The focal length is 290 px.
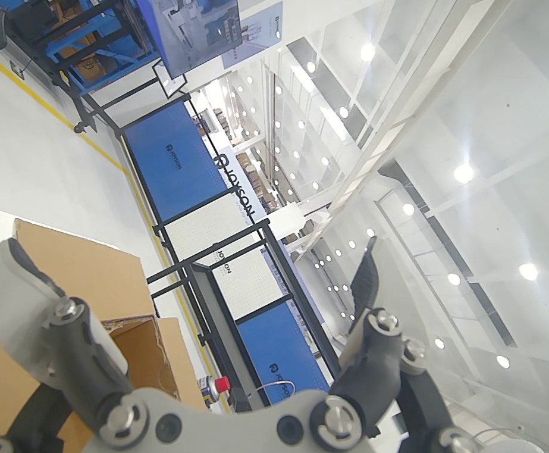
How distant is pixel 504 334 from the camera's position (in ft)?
17.850

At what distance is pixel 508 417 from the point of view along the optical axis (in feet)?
17.850

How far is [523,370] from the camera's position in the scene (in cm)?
522.8

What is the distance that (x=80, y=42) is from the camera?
2.391 meters

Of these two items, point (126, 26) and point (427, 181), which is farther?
point (427, 181)

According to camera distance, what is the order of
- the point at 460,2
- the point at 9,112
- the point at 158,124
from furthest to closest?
the point at 460,2, the point at 158,124, the point at 9,112

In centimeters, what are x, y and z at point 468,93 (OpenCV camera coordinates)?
(308.0, -211.3, 481.7)

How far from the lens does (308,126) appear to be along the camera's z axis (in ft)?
18.462

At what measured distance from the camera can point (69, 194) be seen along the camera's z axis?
1812mm

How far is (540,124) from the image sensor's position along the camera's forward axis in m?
4.200

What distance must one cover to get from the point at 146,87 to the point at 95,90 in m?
0.549

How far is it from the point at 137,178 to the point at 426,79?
15.410 ft

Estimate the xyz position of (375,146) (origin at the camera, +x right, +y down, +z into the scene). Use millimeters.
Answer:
(1728, -1373, 5170)

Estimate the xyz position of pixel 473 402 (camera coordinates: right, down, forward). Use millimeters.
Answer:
(3777, 3317, 5651)

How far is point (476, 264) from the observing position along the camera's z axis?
17.641 ft

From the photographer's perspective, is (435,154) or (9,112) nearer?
(9,112)

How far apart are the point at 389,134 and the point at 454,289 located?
3.111 m

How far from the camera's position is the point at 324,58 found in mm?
5085

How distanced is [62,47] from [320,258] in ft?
17.150

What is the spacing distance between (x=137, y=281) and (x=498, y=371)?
7.202m

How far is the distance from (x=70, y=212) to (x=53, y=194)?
0.512 feet

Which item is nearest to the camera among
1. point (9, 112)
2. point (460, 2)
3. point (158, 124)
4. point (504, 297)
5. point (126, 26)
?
point (9, 112)

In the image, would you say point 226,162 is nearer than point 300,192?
Yes
